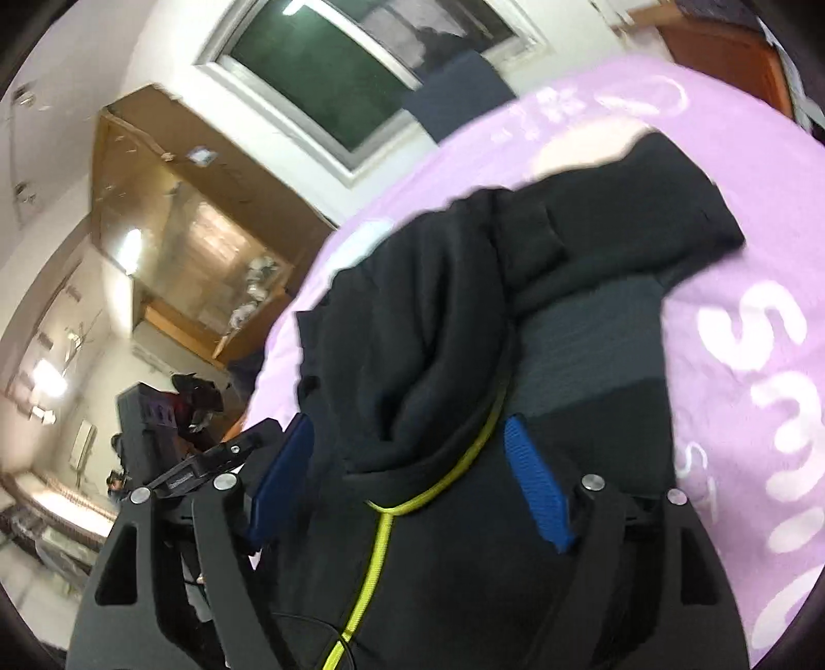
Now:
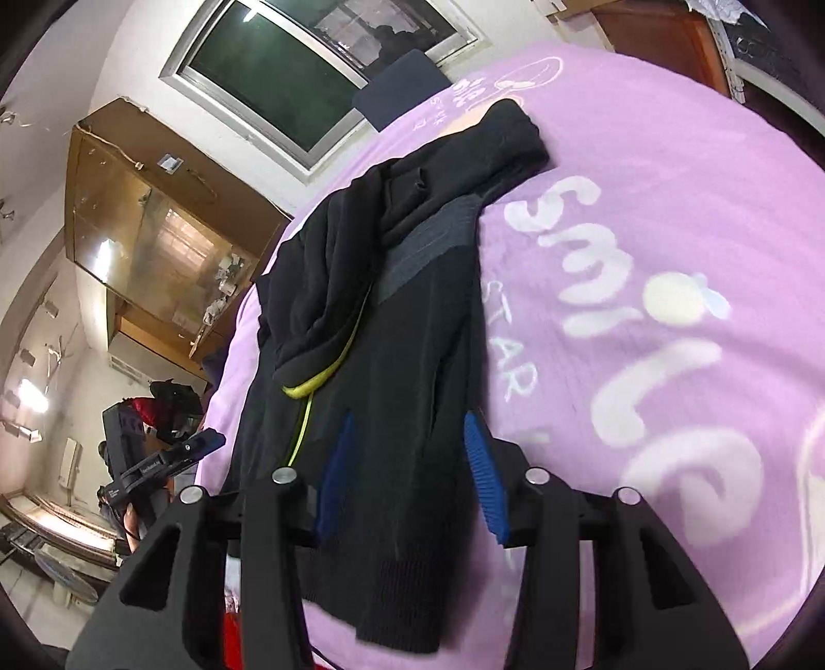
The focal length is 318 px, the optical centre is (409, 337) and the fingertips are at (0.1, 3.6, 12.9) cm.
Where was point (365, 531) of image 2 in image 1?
out of view
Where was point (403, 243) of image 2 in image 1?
[549, 319]
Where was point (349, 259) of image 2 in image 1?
[473, 334]
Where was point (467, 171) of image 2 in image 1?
[638, 237]
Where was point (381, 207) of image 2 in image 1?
[497, 253]
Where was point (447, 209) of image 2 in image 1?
[617, 290]
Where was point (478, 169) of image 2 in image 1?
[659, 240]
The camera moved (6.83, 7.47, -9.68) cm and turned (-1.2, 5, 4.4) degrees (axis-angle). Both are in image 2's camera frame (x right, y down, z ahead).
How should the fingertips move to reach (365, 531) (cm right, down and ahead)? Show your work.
In image 1: out of view, so can't triangulate
Depth by eye ≈ 15.4 cm
Right of the camera ≈ -2.5 cm
Down from the camera ≈ 11.0 cm
Offset = (right, down, depth) - fingertips = (-2.5, 11.0, 15.4) - (0.1, 3.6, 12.9) = (-2.6, 7.4, 2.5) cm
Between the fingers? no
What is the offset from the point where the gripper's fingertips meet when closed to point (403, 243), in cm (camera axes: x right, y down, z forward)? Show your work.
In image 1: (549, 319)
Lens distortion: small
Corrected for the turn = (549, 319) rotated by (1.2, -5, -4.4) degrees = (515, 304)
Parallax in x = 515 - 403 = 112 px
Pixels from centre = 515 - 409 = 106 px
Depth = (focal length * move right - pixels from centre * move ahead) / parallax = (318 * 6.83 - 106 * (-9.68)) / 112 = (2171.94 - (-1026.08)) / 112 = 3198.02 / 112 = 28.6 cm
Right of the camera ≈ -0.5 cm
Down from the camera ≈ -8.7 cm
Offset = (right, down, depth) - fingertips = (-0.5, -8.7, 28.6) - (0.1, 3.6, 12.9) = (-0.6, -12.3, 15.7) cm
Between the fingers? no
